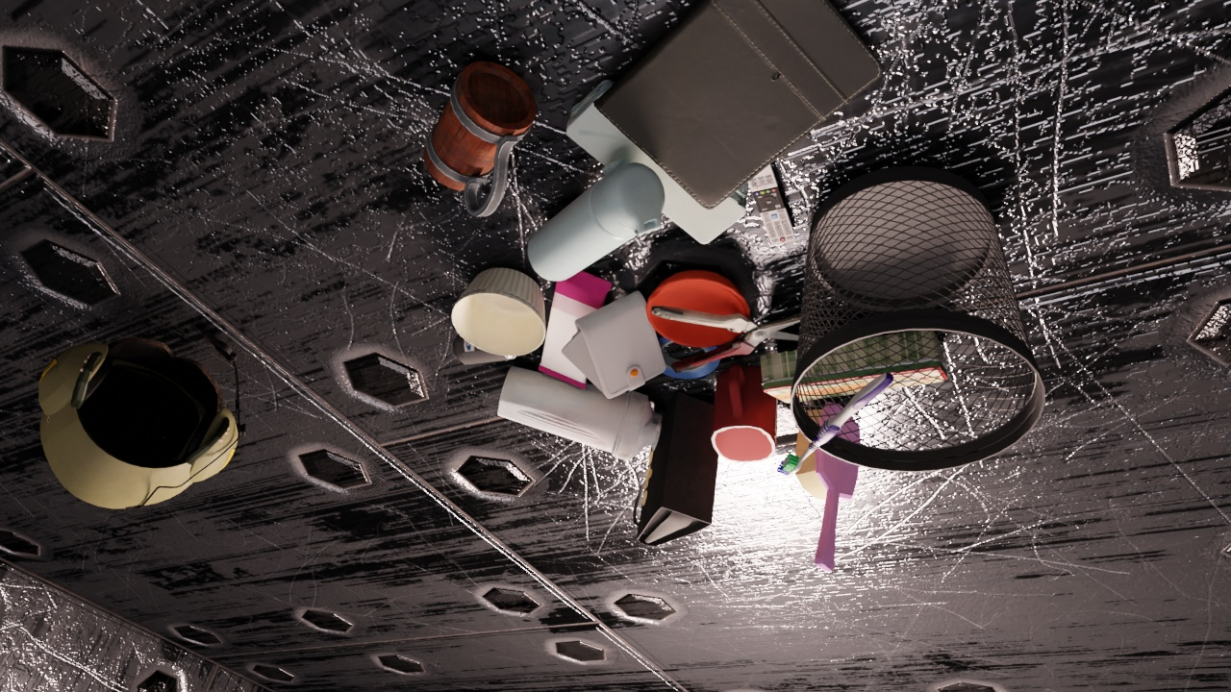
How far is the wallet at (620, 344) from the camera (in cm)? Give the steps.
Edges: (562, 353), (646, 311)
Real size ≈ 11.5 cm
Size in the image = √((646 − 562)² + (353 − 311)²) = 94 px
Focal length ≈ 880 px
Depth = focal length × real size ÷ size in the image = 880 × 11.5 ÷ 94 = 107.7 cm
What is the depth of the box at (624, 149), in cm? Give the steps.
Edges: (580, 101), (725, 232)
Real size ≈ 19.6 cm
Size in the image = √((725 − 580)² + (232 − 101)²) = 195 px
Depth = focal length × real size ÷ size in the image = 880 × 19.6 ÷ 195 = 88.5 cm
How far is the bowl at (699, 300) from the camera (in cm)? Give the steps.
Edges: (645, 307), (750, 307)
Real size ≈ 12.4 cm
Size in the image = 750 − 645 = 105 px
Depth = focal length × real size ÷ size in the image = 880 × 12.4 ÷ 105 = 103.9 cm
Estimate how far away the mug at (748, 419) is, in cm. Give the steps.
Edges: (747, 365), (742, 461)
Real size ≈ 12.5 cm
Size in the image = √((747 − 742)² + (461 − 365)²) = 96 px
Depth = focal length × real size ÷ size in the image = 880 × 12.5 ÷ 96 = 114.6 cm
